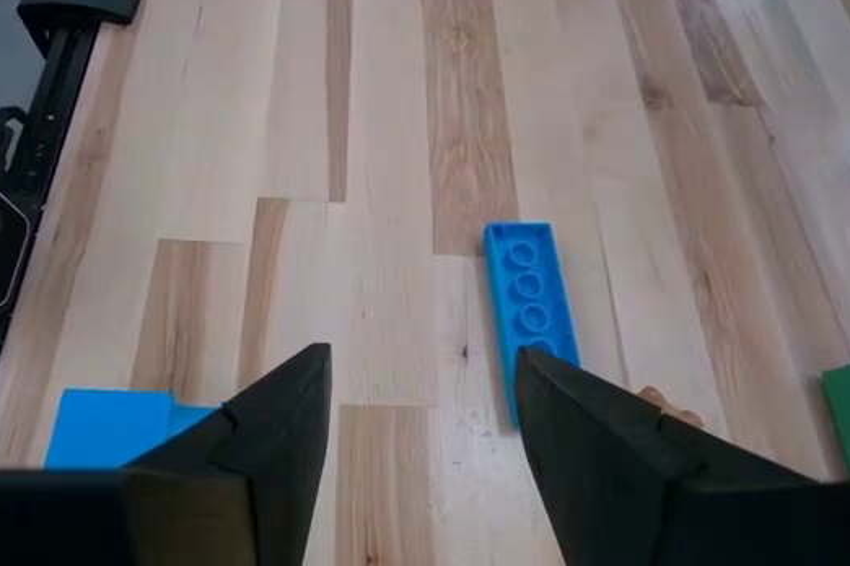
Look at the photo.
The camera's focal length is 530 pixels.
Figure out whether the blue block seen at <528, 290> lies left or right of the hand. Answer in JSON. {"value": "right"}
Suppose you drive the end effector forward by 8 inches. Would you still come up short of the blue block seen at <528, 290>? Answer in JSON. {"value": false}
